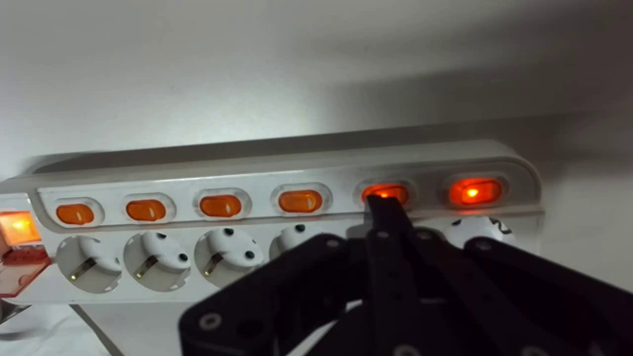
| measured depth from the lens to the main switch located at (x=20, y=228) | 209 mm |
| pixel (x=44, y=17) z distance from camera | 198 mm |
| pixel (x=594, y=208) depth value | 204 mm |
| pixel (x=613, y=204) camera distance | 202 mm |
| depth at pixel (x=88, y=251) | 225 mm |
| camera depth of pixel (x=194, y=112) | 209 mm |
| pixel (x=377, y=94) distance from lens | 194 mm |
